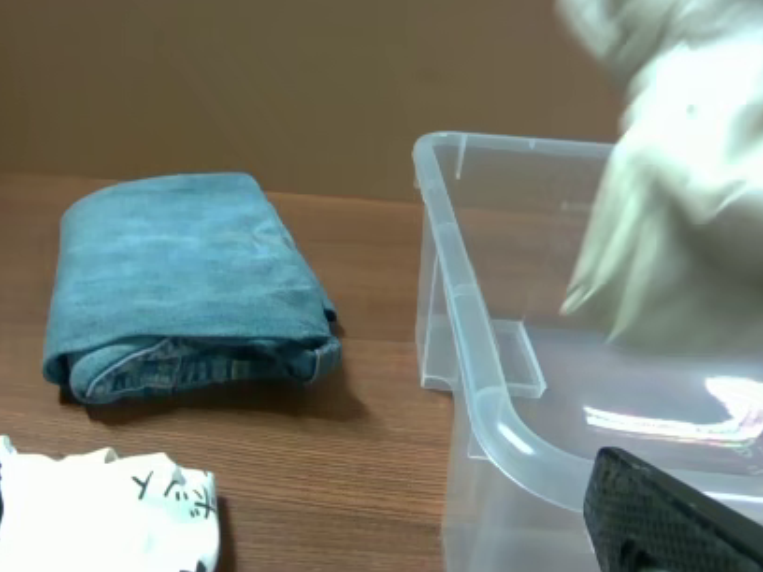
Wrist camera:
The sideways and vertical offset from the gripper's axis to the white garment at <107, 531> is 3.0 inches left and 5.2 inches down.
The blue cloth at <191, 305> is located 10.5 inches from the end effector's fingertips.
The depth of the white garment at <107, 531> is 9.6 inches.
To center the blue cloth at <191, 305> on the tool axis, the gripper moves 2.5 inches left and 4.1 inches down.
